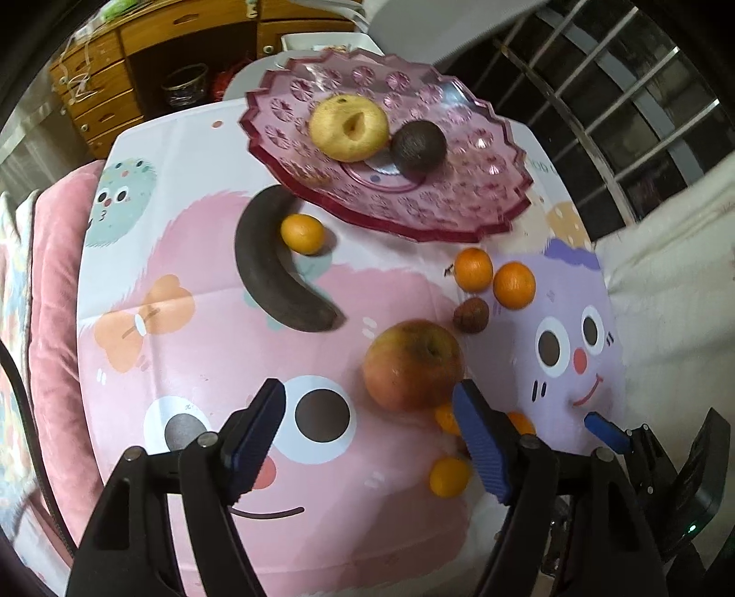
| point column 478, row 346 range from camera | 24 centimeters |
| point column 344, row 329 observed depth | 22 centimeters |
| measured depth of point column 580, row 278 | 31 centimeters |
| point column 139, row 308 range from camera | 18 centimeters |
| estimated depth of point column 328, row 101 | 21 centimeters |
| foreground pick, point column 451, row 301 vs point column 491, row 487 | point column 491, row 487 |
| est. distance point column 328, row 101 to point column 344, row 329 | 21 centimeters |
